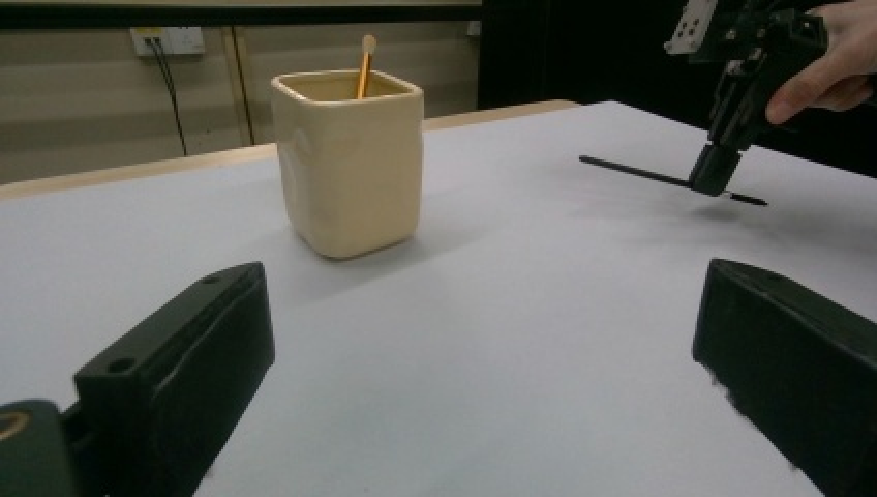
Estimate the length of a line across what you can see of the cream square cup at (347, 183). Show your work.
Physical size: about 13.5 cm
Edges: (347, 71), (347, 255)
Size in the image = 255 - 71 = 184 px
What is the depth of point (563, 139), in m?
0.557
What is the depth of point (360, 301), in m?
0.279
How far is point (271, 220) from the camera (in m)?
0.356
